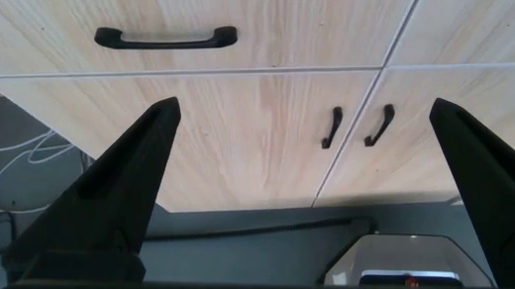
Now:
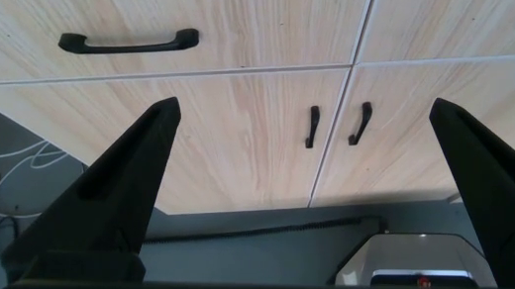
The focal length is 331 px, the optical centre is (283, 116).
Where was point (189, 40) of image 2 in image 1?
[227, 38]
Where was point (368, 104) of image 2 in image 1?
[391, 106]
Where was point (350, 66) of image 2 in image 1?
[380, 69]
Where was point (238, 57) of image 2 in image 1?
[271, 57]
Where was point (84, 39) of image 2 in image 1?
[120, 33]
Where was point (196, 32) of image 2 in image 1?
[235, 30]
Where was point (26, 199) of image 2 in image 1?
[23, 194]
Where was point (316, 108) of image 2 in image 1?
[339, 109]
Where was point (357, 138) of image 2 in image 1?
[374, 139]
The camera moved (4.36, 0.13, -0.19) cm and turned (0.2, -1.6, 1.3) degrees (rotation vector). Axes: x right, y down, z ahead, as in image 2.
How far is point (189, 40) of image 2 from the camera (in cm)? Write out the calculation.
Same point in image 1: (227, 38)
Lens distortion: small
Corrected for the turn = (227, 38) rotated by (-0.2, 1.6, -1.3) degrees = (235, 41)
Shift in x = 235 - 189 = 46 px
Pixels from centre = 235 - 283 = -48 px
Depth = (focal length × move right - pixels from centre × move ahead) / shift = (331 × 4.36 - (-48) × (-0.19)) / 46 = (1443.16 - 9.12) / 46 = 1434.04 / 46 = 31.2 cm
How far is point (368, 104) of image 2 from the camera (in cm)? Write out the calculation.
Same point in image 1: (391, 106)
Lens distortion: small
Corrected for the turn = (391, 106) rotated by (-0.2, 1.6, -1.3) degrees = (401, 104)
Shift in x = 401 - 368 = 33 px
Pixels from centre = 401 - 283 = 118 px
Depth = (focal length × move right - pixels from centre × move ahead) / shift = (331 × 4.36 - 118 × (-0.19)) / 33 = (1443.16 - (-22.42)) / 33 = 1465.58 / 33 = 44.4 cm
